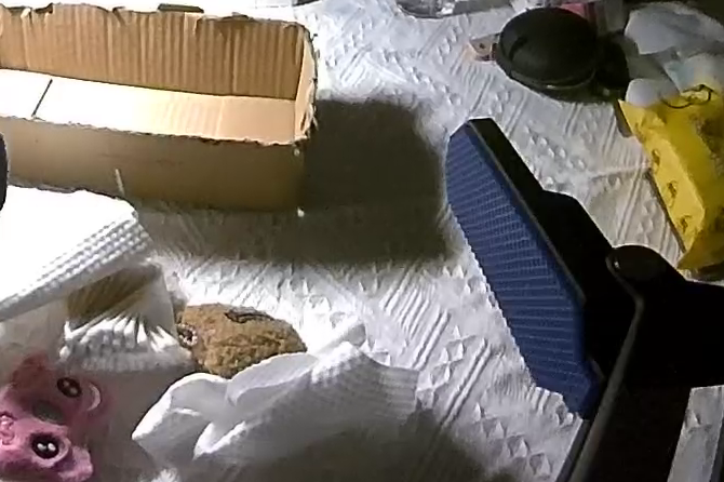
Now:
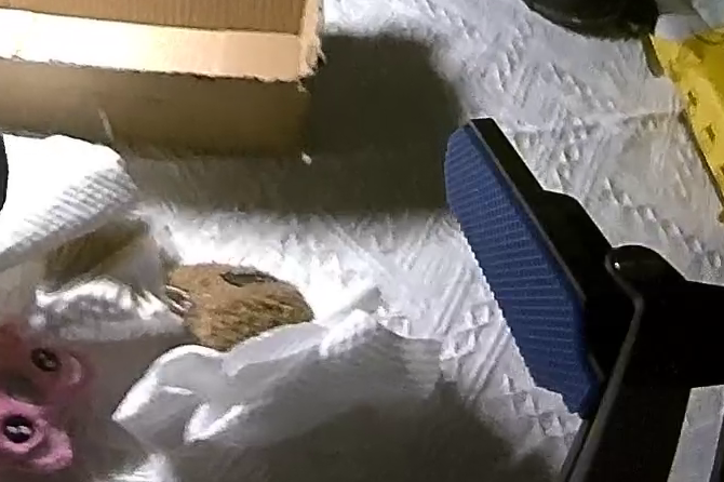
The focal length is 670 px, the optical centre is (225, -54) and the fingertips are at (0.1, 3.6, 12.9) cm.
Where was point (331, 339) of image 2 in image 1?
[321, 367]
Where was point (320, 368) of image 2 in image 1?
[311, 392]
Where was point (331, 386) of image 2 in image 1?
[321, 409]
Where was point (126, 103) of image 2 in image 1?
[138, 162]
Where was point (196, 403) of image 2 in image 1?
[203, 423]
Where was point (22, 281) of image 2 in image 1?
[48, 319]
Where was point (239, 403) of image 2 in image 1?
[241, 422]
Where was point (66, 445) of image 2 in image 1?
[87, 461]
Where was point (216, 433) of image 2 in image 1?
[221, 449]
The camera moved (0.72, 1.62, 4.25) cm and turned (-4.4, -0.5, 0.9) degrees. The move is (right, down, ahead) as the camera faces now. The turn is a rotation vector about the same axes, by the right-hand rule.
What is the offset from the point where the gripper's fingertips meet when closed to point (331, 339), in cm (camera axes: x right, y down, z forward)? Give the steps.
Same point in image 1: (321, 367)
Lens distortion: too large to triangulate
Depth by eye ~ 21.1 cm
Right of the camera ~ 3.9 cm
Down from the camera ~ 14.3 cm
Offset = (right, down, depth) - fingertips = (3.9, 14.3, 21.1) - (0.1, 3.6, 12.9) = (3.8, 10.7, 8.2) cm
Between the fingers? no
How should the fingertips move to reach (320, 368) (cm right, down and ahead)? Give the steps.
Same point in image 1: (311, 392)
Lens distortion: too large to triangulate
Depth by eye ~ 20.9 cm
Right of the camera ~ 3.5 cm
Down from the camera ~ 15.5 cm
Offset = (right, down, depth) - fingertips = (3.5, 15.5, 20.9) - (0.1, 3.6, 12.9) = (3.4, 11.9, 8.0) cm
Between the fingers? no
